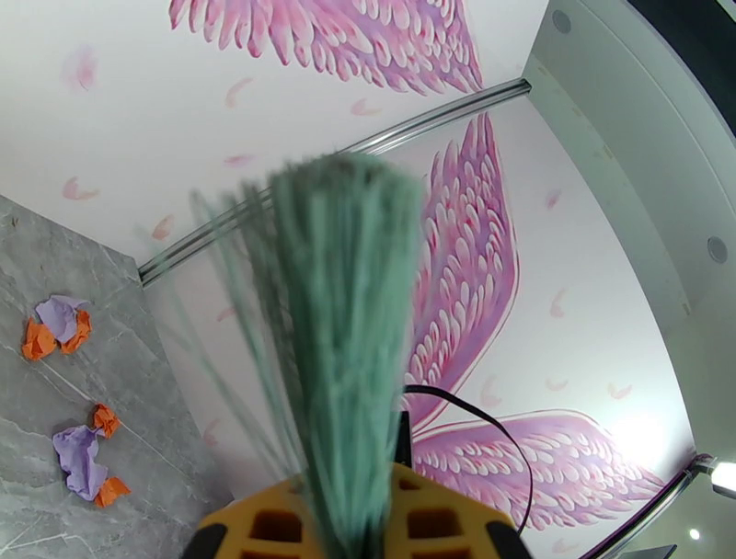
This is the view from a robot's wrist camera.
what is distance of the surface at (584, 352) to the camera 66.2 centimeters
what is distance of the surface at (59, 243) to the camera 43.0 centimeters
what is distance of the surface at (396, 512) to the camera 6.7 centimeters
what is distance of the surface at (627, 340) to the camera 65.6 centimeters
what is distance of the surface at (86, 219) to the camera 48.1 centimeters
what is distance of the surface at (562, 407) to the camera 64.6 centimeters
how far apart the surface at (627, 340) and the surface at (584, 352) 12.0 centimeters
